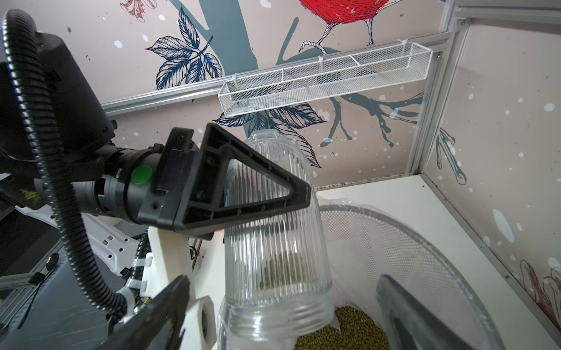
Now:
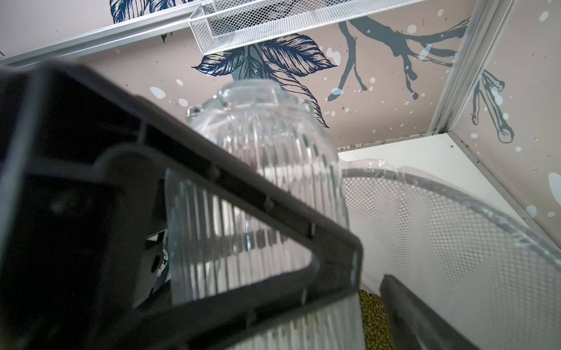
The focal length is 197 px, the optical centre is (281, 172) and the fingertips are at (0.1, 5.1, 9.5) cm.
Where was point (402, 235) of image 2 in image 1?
[369, 252]
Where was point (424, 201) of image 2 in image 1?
[377, 227]
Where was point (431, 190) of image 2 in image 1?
[379, 219]
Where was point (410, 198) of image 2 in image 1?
[369, 225]
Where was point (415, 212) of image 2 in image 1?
[373, 235]
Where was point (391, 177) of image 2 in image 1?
[356, 210]
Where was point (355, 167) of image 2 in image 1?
[333, 204]
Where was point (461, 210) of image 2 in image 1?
[397, 232]
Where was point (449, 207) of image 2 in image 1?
[391, 230]
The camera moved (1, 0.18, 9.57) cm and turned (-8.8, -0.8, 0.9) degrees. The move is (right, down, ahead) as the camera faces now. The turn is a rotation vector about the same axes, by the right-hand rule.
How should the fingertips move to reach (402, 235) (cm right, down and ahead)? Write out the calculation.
Match in image 1: (369, 252)
Lens distortion: small
Corrected for the turn = (369, 252) rotated by (8.8, 0.8, -0.9) degrees = (369, 218)
Shift in x = 369 - 402 = -33 px
Pixels from centre = 369 - 281 = 88 px
Depth = (focal length * move right - pixels from centre * move ahead) / shift = (197 * 1 - 88 * 9.57) / (-33) = (197 - 842.16) / (-33) = -645.16 / (-33) = 19.6 cm
Right of the camera: about 12.1 cm
Down from the camera: about 5.8 cm
Offset = (right, down, depth) - fingertips = (12.1, 5.8, 19.6) - (0.1, 5.1, 9.5) = (12.0, 0.7, 10.1) cm
Is that point where the fingertips would close? no
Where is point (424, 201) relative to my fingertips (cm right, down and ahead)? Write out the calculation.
Match in image 1: (377, 227)
Lens distortion: small
Corrected for the turn = (377, 227) rotated by (8.8, 0.8, -0.9) degrees = (378, 194)
Shift in x = 378 - 424 = -46 px
Pixels from centre = 378 - 281 = 97 px
Depth = (focal length * move right - pixels from centre * move ahead) / shift = (197 * 1 - 97 * 9.57) / (-46) = (197 - 928.29) / (-46) = -731.29 / (-46) = 15.9 cm
Right of the camera: about 11.6 cm
Down from the camera: about 2.2 cm
Offset = (right, down, depth) - fingertips = (11.6, 2.2, 15.9) - (0.1, 5.1, 9.5) = (11.5, -2.9, 6.4) cm
Is that point where the fingertips would close? no
